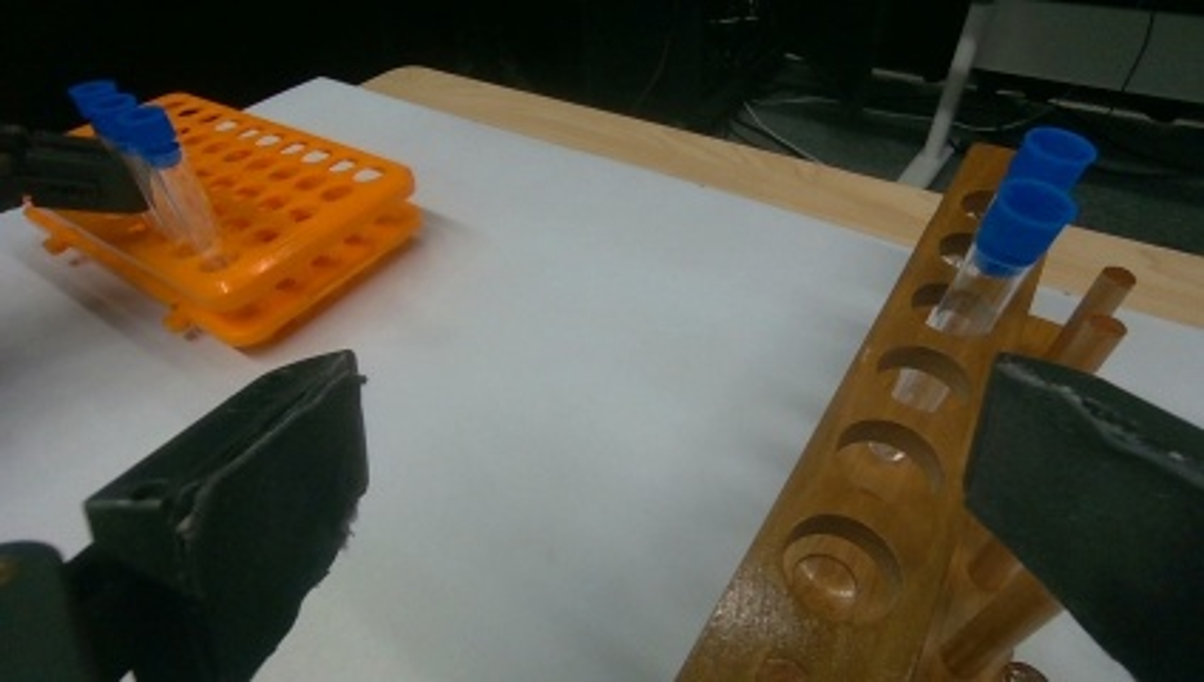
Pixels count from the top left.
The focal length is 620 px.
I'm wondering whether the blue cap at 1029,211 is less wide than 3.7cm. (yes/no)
Yes.
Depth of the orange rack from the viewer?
Depth: 30.8cm.
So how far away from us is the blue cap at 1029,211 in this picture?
Depth: 14.2cm.
